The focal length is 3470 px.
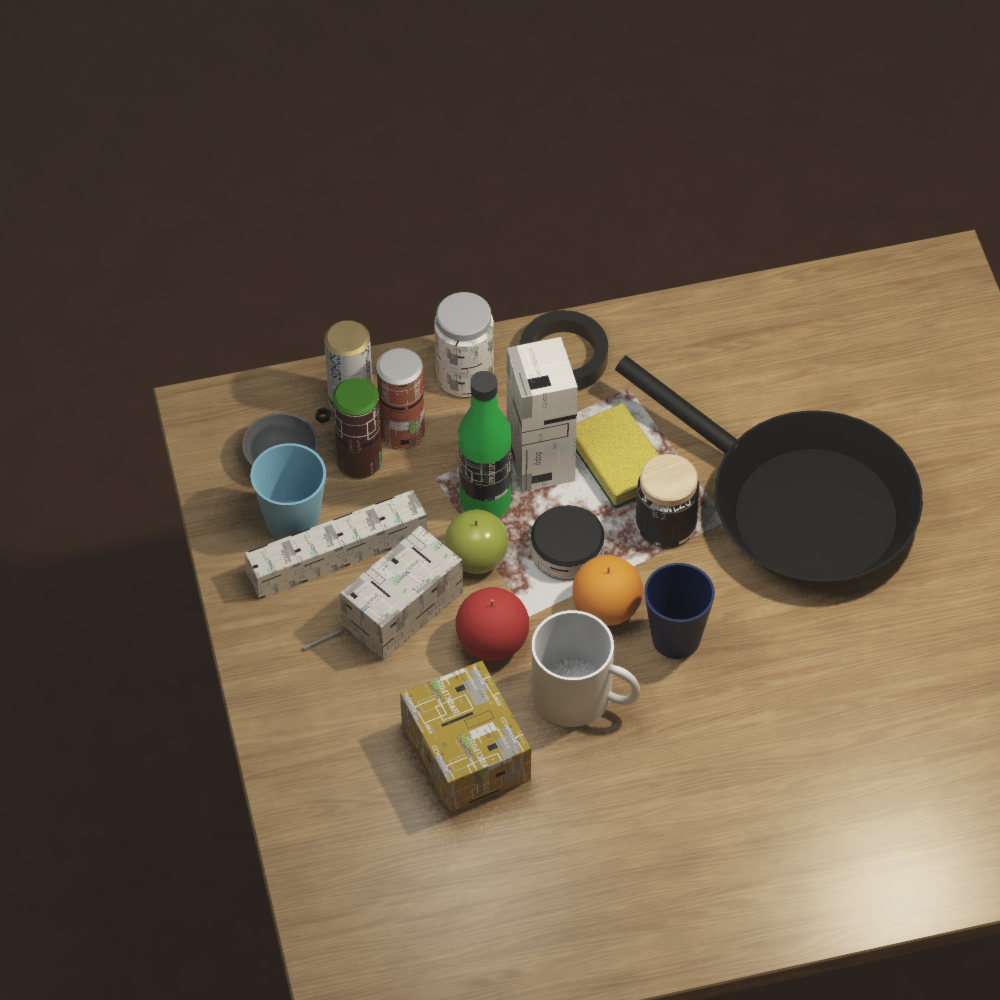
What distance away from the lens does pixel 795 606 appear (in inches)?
155.97

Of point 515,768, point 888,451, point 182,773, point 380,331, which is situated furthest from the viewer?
point 380,331

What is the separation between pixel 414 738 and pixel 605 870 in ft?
0.853

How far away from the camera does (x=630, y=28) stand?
559.9cm

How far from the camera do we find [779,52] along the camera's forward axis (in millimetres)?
5568

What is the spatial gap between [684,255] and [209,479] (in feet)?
4.778

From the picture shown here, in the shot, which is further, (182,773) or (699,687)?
(182,773)

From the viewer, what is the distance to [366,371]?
4.045 meters

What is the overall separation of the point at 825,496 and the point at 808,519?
0.039 meters

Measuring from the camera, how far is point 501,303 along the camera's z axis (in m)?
5.281

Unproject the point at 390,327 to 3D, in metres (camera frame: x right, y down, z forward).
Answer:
(-0.166, -0.261, 5.256)

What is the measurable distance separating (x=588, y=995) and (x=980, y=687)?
0.587m

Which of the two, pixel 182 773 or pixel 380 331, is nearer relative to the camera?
pixel 182 773

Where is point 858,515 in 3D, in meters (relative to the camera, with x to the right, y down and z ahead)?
(0.416, 0.018, 4.028)

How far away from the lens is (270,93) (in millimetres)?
5523

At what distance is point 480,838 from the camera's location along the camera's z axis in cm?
379.2

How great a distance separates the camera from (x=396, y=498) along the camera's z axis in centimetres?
399.3
